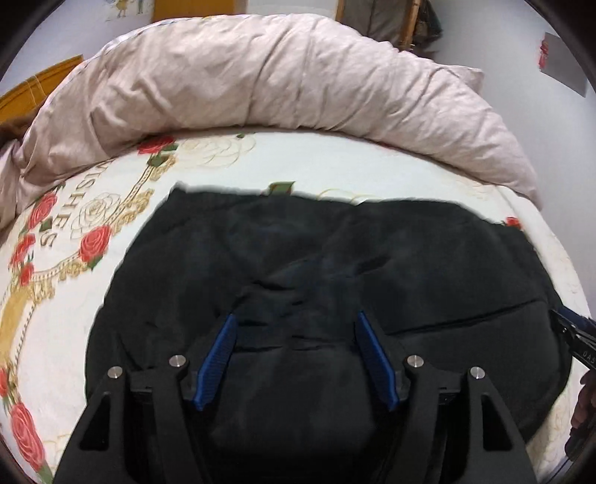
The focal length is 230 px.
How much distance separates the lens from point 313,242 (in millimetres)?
143

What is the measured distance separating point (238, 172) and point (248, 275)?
258 mm

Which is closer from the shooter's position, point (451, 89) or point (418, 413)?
point (418, 413)

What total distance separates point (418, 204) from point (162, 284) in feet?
0.637

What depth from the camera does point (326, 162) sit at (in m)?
0.384

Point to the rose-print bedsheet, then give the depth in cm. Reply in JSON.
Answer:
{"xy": [112, 209], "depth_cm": 26.7}

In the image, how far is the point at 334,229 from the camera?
15.1 centimetres

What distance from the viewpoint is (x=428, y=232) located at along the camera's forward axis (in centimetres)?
14.4

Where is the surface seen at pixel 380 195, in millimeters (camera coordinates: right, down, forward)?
(135, -96, 337)

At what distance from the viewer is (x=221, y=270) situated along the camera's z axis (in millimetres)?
126

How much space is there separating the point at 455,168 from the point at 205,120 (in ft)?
2.037

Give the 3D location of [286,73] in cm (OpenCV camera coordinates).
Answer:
(-1.8, -37.8, 36.6)

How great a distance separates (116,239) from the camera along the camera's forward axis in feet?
0.772

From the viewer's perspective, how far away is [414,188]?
1.205ft

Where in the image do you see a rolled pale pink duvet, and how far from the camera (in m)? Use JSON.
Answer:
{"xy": [283, 82], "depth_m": 0.375}

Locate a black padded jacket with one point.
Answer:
[335,261]

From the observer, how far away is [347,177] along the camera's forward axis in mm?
358

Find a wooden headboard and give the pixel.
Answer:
(26, 93)

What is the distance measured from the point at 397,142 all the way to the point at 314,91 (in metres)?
0.228

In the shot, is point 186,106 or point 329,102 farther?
point 329,102

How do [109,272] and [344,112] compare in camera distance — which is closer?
[109,272]
